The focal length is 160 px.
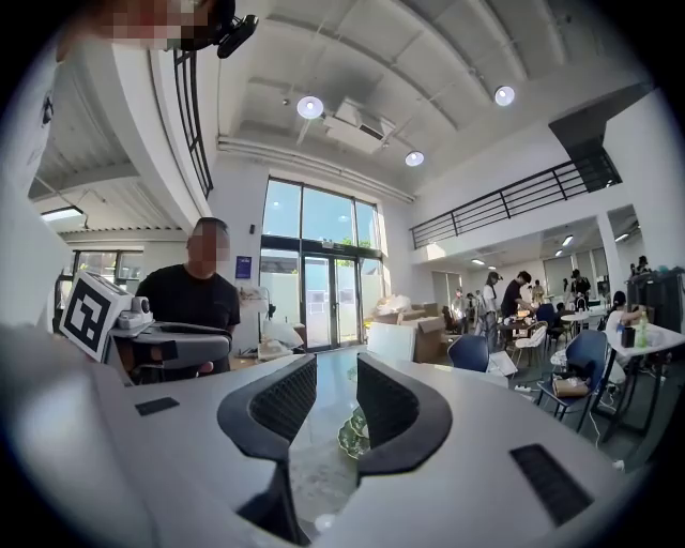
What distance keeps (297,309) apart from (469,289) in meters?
7.15

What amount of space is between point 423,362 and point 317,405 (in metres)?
2.01

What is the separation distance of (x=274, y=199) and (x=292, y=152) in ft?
3.73

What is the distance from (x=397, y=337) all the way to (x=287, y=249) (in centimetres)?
284.8

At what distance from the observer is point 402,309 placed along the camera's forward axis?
11.000 ft

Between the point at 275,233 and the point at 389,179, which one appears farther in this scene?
the point at 389,179

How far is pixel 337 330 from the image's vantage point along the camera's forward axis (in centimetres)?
370.2

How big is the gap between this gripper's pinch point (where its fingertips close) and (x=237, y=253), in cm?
321.3

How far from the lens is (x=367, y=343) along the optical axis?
3.92m

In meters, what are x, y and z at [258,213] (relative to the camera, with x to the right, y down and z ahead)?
(-1.644, -1.252, 2.947)

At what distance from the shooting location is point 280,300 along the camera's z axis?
3.17 metres

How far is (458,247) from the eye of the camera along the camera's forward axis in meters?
3.56

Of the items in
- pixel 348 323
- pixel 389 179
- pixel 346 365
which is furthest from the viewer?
pixel 389 179

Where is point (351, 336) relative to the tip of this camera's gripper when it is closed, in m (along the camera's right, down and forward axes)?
(0.289, 1.463, 3.769)

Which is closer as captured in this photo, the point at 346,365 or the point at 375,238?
the point at 346,365

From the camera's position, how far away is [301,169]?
11.427 ft

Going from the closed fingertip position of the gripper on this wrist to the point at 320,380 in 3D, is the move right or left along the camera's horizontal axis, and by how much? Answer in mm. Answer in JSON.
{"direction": "left", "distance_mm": 290}

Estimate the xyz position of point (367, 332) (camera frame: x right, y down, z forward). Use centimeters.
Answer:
(69.1, 143.0, 392.6)

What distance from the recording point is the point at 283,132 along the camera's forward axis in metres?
3.10

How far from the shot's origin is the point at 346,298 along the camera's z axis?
12.920ft

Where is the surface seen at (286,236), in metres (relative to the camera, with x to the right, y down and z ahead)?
(-1.178, -0.867, 3.393)

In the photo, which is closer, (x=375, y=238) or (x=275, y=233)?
(x=275, y=233)

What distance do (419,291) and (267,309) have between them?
4301 mm

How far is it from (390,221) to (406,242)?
846 mm

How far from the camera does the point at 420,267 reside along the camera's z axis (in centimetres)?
497.1

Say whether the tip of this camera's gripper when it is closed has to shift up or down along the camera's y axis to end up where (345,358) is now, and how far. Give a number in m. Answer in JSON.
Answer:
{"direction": "down", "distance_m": 1.634}

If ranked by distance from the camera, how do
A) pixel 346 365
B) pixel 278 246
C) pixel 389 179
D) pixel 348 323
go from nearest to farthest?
pixel 346 365
pixel 278 246
pixel 348 323
pixel 389 179
